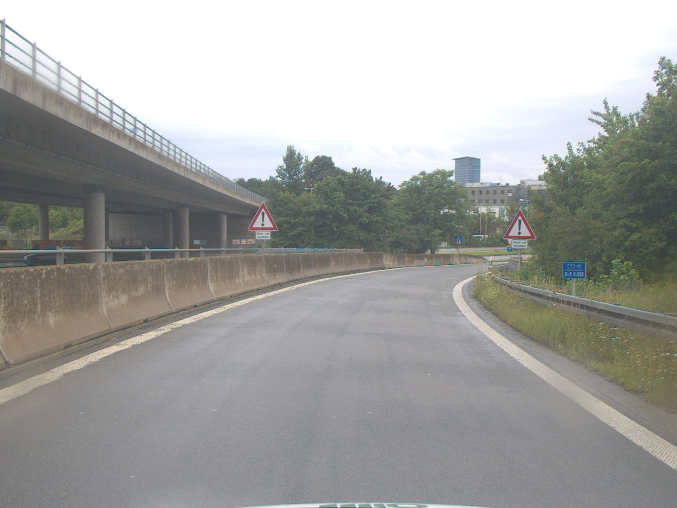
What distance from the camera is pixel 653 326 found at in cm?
921

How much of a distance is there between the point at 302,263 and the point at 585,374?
20.4 m

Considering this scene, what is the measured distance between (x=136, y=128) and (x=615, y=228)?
27.2 m

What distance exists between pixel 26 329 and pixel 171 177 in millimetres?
45589

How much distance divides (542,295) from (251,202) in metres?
14.1

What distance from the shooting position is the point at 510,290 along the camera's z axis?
60.0ft

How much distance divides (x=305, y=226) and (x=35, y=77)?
32.2 m

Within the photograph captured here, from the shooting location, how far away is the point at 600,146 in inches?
1006

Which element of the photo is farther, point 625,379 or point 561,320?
point 561,320

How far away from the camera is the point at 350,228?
4878cm

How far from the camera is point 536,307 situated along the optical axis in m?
14.7

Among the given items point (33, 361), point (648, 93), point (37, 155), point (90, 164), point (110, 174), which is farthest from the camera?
point (110, 174)

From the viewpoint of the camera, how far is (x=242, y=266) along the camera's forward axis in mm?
19694

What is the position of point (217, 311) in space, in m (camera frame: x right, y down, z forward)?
(-2.51, 1.15, 14.22)

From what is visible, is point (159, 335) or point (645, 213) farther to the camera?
point (645, 213)

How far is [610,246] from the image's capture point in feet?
71.8

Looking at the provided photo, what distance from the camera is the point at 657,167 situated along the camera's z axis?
71.4ft

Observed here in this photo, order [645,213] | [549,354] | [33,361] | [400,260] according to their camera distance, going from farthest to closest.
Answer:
[400,260] > [645,213] > [549,354] > [33,361]

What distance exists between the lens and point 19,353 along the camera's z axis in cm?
758

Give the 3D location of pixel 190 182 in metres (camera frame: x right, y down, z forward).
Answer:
(-12.75, -5.84, 58.78)

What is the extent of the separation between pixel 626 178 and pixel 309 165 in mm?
35373

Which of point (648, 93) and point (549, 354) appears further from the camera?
point (648, 93)

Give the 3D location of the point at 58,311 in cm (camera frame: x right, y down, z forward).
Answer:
(-364, 71, 889)
